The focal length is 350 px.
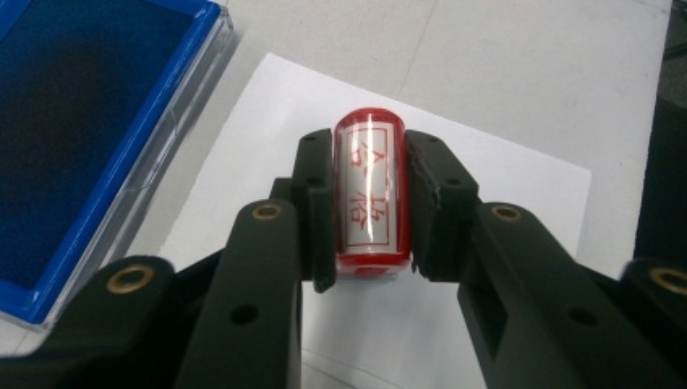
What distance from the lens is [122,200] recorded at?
12.7cm

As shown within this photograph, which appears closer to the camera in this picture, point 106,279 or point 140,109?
point 106,279

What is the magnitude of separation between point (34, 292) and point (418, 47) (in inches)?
6.87

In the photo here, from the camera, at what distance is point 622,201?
14.4 cm

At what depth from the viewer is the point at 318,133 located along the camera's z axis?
0.371 ft

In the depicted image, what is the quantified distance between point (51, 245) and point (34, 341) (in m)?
0.04

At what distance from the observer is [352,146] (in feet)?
0.35

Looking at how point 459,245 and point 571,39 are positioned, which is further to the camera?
point 571,39

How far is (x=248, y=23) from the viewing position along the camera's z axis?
162 millimetres

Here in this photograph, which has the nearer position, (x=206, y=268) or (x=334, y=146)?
(x=206, y=268)

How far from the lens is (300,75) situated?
0.504ft

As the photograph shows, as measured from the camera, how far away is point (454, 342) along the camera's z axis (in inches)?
4.93

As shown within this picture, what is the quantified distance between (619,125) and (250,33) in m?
0.17

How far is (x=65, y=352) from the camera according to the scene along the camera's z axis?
43 mm

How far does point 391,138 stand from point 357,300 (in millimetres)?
60

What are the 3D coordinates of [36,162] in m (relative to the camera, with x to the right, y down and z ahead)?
(-0.111, -0.011, 0.126)

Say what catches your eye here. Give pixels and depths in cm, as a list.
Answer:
- red stamp (368, 198): 10.1 cm
- paper (525, 185): 14.4 cm

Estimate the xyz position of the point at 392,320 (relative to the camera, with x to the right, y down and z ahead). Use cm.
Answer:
(1.8, 4.6, 12.6)
